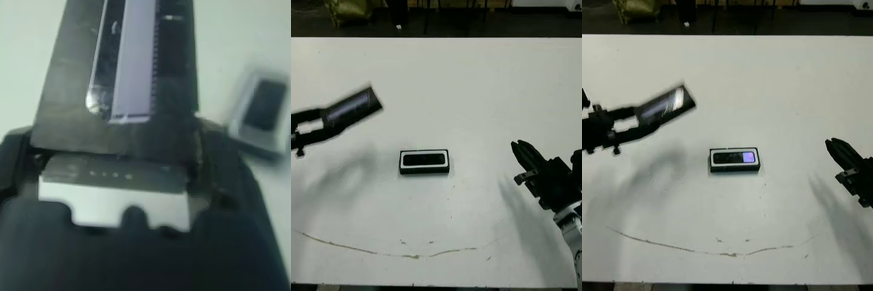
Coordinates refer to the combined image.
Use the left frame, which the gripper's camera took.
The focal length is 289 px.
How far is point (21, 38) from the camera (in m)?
0.475
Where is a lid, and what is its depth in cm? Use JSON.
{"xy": [121, 48], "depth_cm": 10.9}
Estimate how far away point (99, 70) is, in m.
0.104
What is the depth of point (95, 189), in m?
0.237
